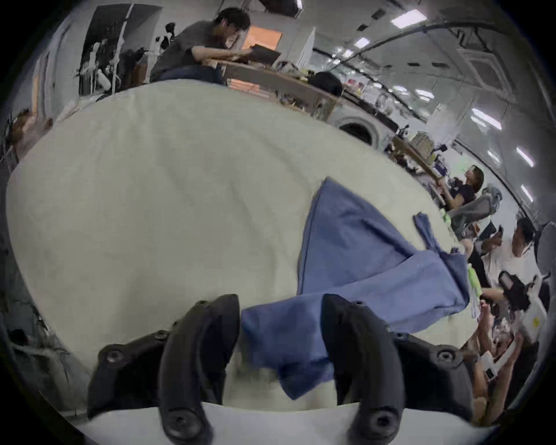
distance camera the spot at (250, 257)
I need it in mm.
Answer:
150 millimetres
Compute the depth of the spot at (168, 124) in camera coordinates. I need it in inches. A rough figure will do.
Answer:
9 inches
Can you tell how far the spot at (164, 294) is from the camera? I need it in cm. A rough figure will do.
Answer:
10 centimetres
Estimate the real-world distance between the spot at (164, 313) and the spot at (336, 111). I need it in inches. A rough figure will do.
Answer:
57 inches
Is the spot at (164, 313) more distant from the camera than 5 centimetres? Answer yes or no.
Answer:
Yes
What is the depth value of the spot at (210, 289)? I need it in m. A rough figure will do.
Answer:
0.12 metres
